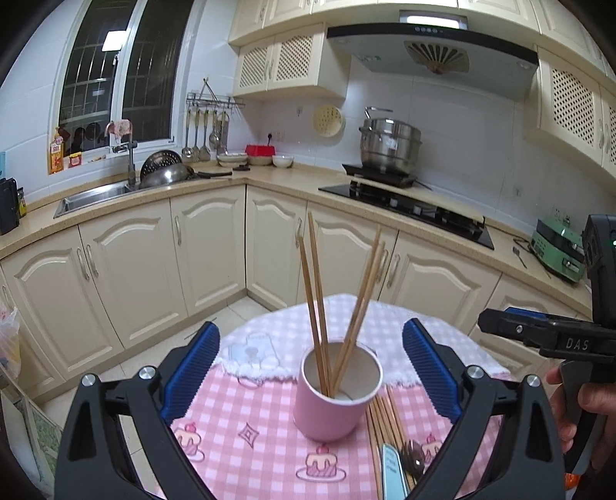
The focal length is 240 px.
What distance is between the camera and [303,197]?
0.992 meters

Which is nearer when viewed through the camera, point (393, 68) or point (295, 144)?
point (393, 68)

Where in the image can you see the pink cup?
(335, 400)

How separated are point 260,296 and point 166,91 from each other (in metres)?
1.536

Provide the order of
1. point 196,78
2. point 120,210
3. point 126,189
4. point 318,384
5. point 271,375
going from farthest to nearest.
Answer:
point 196,78, point 126,189, point 120,210, point 271,375, point 318,384

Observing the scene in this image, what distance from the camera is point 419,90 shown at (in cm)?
98.4

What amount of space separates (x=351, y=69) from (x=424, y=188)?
0.899 metres

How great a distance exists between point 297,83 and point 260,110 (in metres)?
0.688

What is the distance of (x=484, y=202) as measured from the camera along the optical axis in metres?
1.000

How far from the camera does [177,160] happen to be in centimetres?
108.5

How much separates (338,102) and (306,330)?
4.757 ft

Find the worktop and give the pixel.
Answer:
[269,462]

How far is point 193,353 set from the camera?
0.083 m

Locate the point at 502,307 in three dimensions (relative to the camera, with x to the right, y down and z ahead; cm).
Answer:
(67.5, 17.7, 61.8)

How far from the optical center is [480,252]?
0.625 meters

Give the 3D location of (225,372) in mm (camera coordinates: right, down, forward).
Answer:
(-120, 164, 292)

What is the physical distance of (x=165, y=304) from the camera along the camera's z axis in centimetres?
102.1

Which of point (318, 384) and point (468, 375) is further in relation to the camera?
point (318, 384)

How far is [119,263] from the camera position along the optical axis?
75.2cm
